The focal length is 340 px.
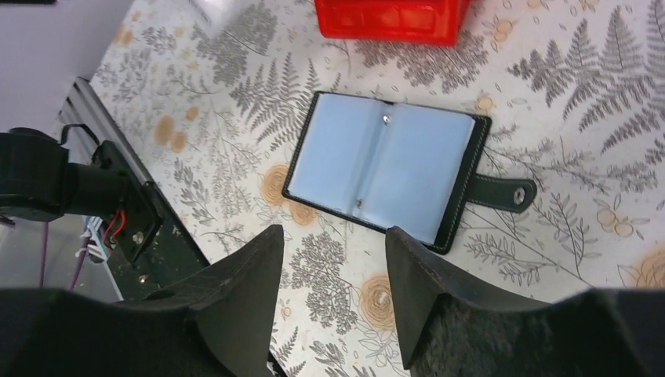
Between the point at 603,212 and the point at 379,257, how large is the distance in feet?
0.479

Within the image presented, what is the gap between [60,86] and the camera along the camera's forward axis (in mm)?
588

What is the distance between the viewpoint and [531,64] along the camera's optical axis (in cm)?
23.4

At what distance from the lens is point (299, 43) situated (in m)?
0.347

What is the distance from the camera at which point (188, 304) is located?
65 mm

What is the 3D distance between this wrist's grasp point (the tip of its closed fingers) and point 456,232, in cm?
12.5

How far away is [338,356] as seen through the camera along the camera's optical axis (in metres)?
0.266

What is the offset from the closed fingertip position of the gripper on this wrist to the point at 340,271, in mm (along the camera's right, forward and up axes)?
(5, 129, -46)

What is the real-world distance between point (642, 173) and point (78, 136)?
69.2 cm

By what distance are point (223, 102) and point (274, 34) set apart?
0.094 metres

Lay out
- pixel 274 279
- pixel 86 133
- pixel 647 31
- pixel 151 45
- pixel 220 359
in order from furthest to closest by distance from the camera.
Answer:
pixel 86 133 → pixel 151 45 → pixel 647 31 → pixel 274 279 → pixel 220 359

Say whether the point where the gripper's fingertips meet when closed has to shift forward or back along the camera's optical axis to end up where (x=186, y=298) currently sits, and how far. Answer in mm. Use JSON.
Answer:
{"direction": "back", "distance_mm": 78}

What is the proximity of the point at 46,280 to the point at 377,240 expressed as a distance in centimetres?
55.3

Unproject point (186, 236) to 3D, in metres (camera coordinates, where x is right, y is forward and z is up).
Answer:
(-0.169, 0.382, -0.050)

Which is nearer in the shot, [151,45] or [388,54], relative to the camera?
[388,54]

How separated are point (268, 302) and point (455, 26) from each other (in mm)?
214

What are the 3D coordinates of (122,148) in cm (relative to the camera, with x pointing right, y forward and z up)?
(-30.2, 47.6, 6.3)

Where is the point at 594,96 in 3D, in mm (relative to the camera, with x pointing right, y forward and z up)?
(164, 213, 61)

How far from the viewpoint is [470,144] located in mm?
241

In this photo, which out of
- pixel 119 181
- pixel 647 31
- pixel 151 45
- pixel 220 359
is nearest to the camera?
pixel 220 359

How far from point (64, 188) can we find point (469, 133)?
42.2cm

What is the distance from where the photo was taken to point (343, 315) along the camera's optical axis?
0.270m

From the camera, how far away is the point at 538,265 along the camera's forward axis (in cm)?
21.2

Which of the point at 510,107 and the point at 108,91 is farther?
the point at 108,91

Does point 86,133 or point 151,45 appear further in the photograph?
point 86,133

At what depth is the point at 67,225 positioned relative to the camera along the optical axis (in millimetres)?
519

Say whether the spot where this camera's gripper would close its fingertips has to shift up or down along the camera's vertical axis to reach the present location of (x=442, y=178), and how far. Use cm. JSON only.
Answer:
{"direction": "up", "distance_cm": 2.8}
